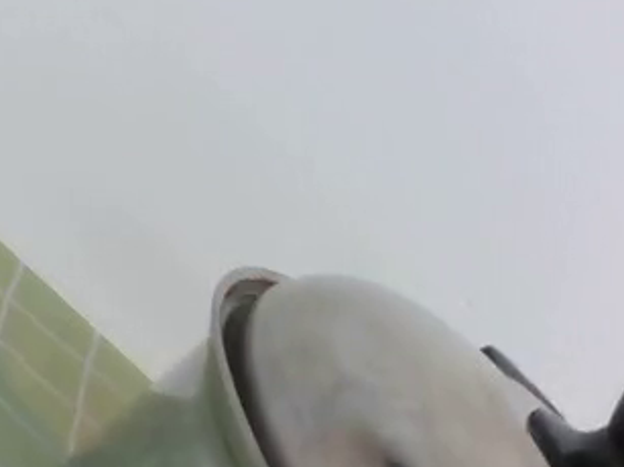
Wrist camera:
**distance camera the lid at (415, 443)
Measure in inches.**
12 inches

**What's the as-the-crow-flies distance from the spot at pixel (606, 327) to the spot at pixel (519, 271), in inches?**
2 inches

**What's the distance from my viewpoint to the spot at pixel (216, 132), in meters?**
0.57 meters

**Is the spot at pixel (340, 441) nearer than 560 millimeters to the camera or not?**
yes

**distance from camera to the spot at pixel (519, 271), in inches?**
23 inches

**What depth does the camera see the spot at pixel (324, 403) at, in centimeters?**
31 centimeters

